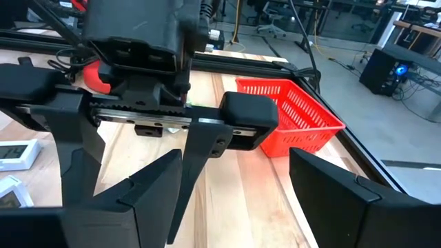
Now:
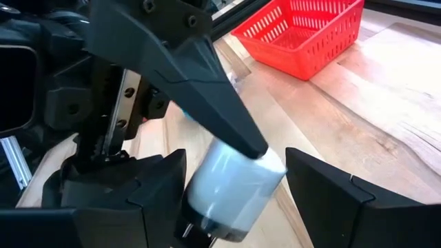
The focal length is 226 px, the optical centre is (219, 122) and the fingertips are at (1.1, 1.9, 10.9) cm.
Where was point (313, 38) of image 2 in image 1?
[295, 132]
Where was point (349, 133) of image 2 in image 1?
[279, 220]
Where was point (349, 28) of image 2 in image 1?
[318, 141]
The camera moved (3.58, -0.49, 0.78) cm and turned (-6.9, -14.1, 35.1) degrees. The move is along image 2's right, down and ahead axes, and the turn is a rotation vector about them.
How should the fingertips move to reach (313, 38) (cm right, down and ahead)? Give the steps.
Match in image 1: (295, 132)
Lens distortion: small
With the camera's turn undone = (295, 132) rotated by (6.9, 14.1, -35.1) degrees = (344, 36)
Shift in x = 344 - 313 = 31 px
Pixels from centre = 344 - 219 = 125 px
Depth = (focal length · move right - pixels from centre · move ahead) / shift = (226 · 3.58 - 125 · 0.78) / 31 = (809.08 - 97.5) / 31 = 711.58 / 31 = 23.0 cm
Right of the camera ≈ 9.8 cm
Down from the camera ≈ -8.6 cm
Offset = (right, down, depth) - fingertips = (9.8, -8.6, 23.0) - (1.1, 1.9, 10.9) = (8.7, -10.5, 12.1) cm
Between the fingers? no
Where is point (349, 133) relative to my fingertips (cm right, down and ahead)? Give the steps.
Match in image 1: (279, 220)
Lens distortion: small
With the camera's turn undone = (279, 220) rotated by (6.9, 14.1, -35.1) degrees = (381, 127)
Shift in x = 381 - 349 = 32 px
Pixels from centre = 381 - 219 = 162 px
Depth = (focal length · move right - pixels from centre · move ahead) / shift = (226 · 3.58 - 162 · 0.78) / 32 = (809.08 - 126.36) / 32 = 682.72 / 32 = 21.3 cm
Right of the camera ≈ 12.5 cm
Down from the camera ≈ 1.1 cm
Offset = (right, down, depth) - fingertips = (12.5, 1.1, 21.3) - (1.1, 1.9, 10.9) = (11.4, -0.8, 10.4) cm
Between the fingers? no
